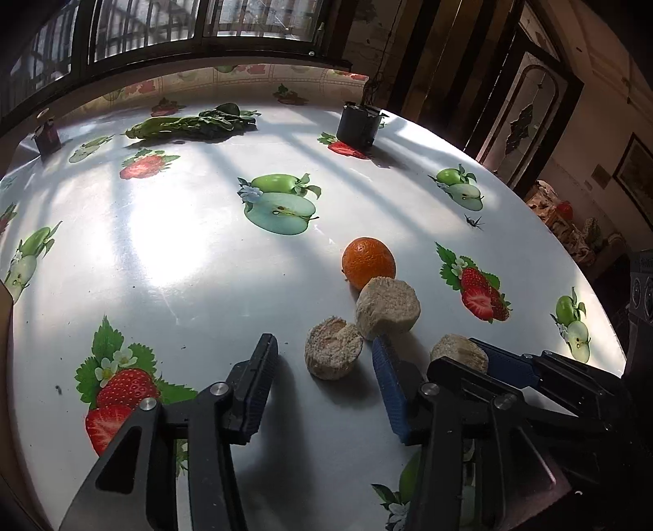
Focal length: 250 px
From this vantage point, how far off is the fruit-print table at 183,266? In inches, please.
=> 5.7 inches.
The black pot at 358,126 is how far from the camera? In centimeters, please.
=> 30.8 centimeters.
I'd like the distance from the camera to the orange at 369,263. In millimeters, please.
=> 146 millimeters.
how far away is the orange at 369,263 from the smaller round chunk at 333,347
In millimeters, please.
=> 57 millimeters.
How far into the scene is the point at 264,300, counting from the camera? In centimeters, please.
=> 14.3 centimeters.
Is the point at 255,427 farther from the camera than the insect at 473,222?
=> No.
